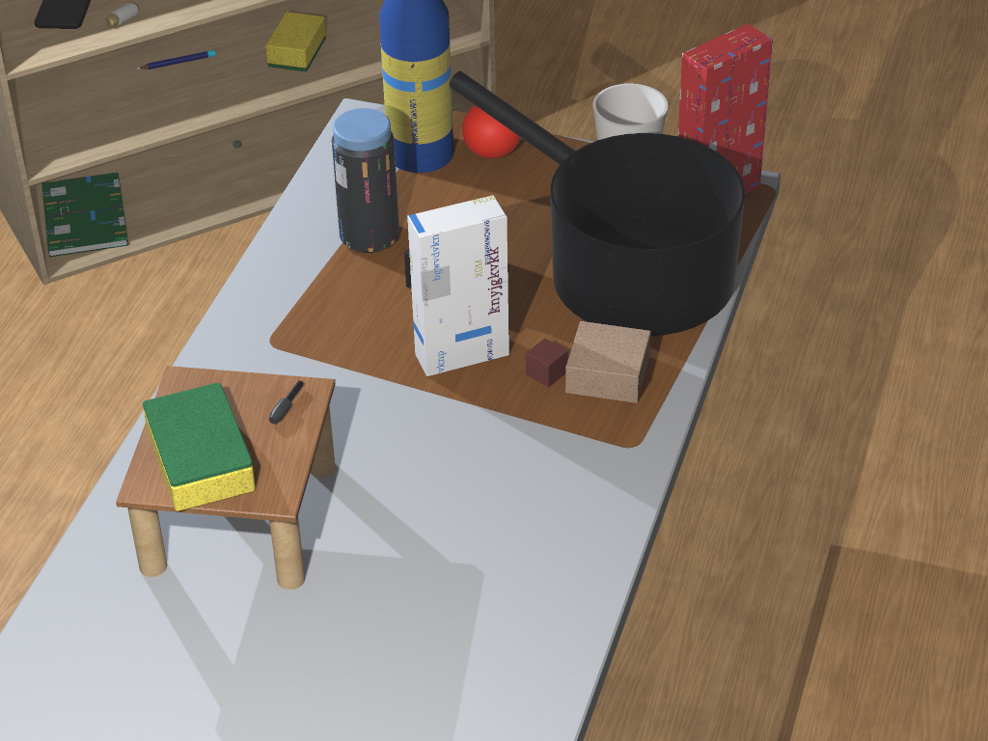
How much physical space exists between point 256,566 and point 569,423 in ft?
1.143

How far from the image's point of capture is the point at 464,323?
6.840 feet

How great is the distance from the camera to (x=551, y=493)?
1989mm

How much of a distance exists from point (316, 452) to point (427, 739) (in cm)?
33.7

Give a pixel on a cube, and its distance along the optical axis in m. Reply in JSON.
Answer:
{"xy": [546, 362], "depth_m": 2.082}

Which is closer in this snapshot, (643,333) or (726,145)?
(643,333)

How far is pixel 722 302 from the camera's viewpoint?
2.176m

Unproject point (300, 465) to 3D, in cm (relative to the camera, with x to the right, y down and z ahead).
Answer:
(-17.4, 8.5, 187.7)

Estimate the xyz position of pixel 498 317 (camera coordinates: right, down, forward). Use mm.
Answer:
(4, -53, 2096)

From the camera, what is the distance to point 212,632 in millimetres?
1867

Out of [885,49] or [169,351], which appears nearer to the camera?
[169,351]

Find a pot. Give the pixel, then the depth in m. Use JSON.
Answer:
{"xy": [639, 212], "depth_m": 2.288}

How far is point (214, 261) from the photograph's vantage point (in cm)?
324.2

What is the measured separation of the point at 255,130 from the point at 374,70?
11.94 inches

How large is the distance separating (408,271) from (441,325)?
5.70 inches

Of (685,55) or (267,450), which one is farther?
(685,55)

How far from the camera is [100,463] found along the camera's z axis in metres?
2.915

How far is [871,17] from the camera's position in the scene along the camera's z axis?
3.723 metres

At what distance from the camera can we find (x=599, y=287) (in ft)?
6.978
